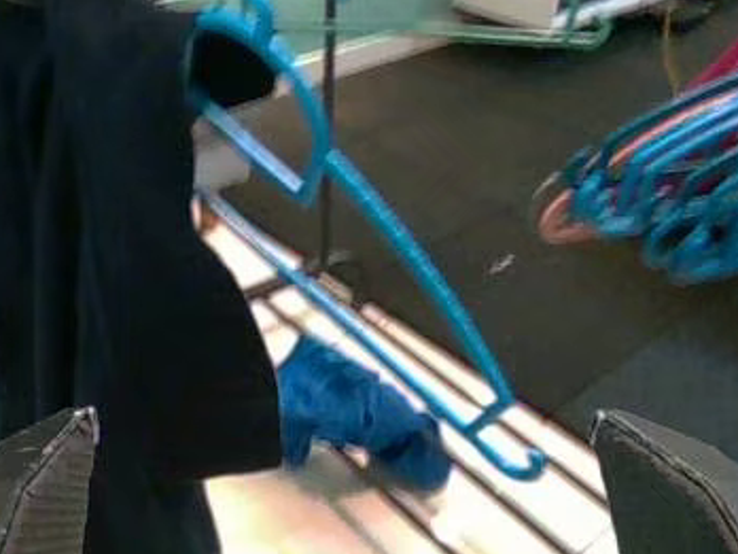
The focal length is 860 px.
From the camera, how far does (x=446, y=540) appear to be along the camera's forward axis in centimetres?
110.6

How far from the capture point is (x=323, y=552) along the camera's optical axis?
109.0 centimetres

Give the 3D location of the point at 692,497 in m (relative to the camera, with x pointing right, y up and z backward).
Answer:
(0.033, -0.023, -0.090)

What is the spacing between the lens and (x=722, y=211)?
18.81 inches

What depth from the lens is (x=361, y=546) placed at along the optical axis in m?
1.11

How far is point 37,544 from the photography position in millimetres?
82

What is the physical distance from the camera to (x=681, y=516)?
91 mm

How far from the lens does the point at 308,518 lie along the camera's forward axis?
3.707 ft

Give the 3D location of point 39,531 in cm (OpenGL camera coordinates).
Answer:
(-3.3, -2.6, -8.3)

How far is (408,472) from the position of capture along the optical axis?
1.13 meters

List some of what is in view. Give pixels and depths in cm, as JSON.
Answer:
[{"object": "crumpled blue cloth", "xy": [355, 410], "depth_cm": 111.6}]
